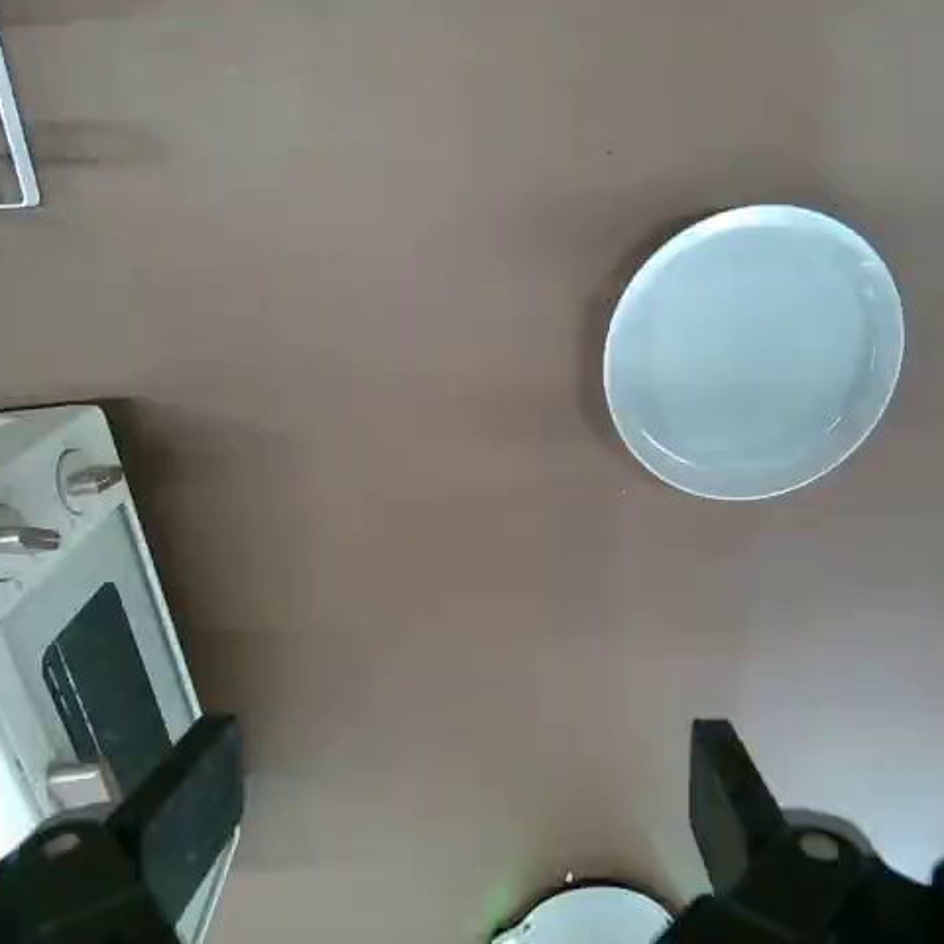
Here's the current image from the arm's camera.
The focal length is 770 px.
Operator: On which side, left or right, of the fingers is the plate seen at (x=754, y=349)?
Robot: right
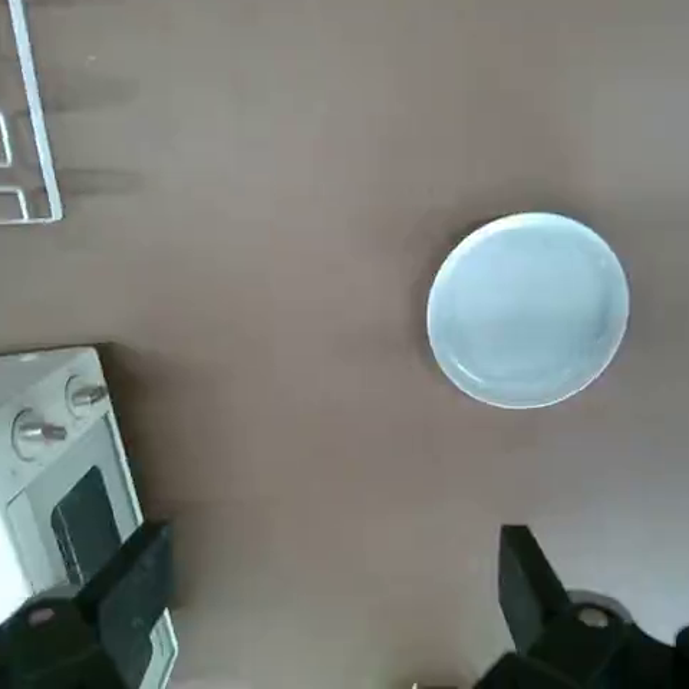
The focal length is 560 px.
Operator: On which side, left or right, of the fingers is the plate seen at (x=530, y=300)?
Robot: right
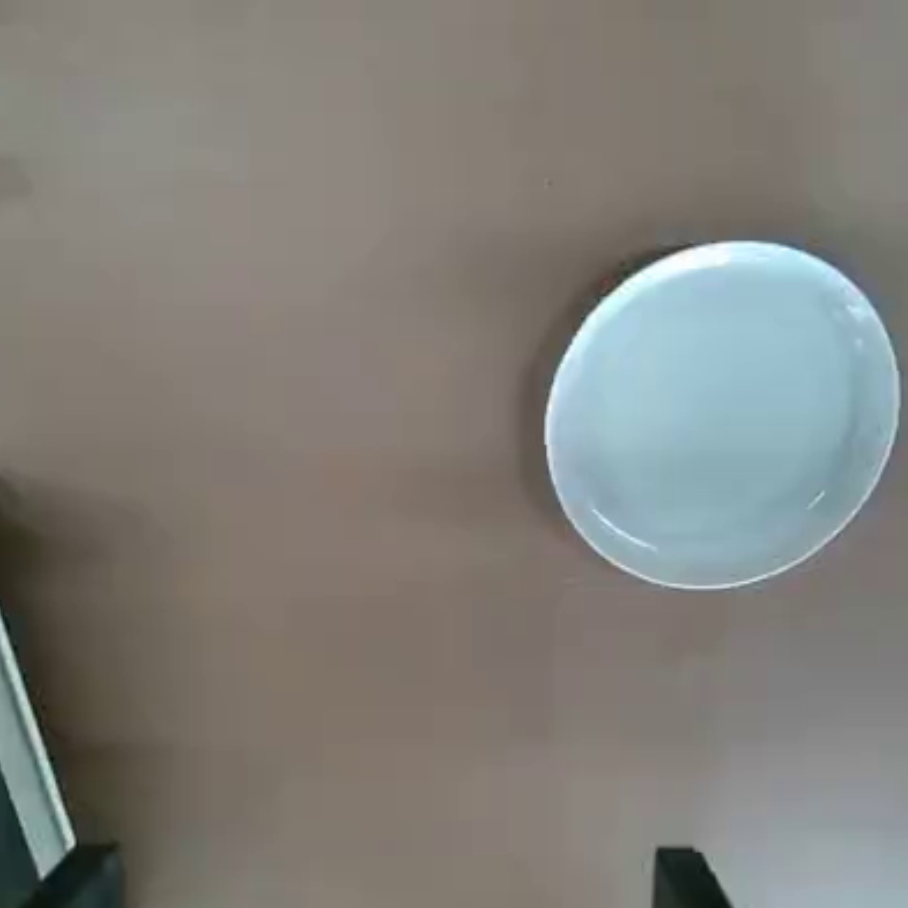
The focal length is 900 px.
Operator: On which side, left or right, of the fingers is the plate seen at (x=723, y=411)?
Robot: right
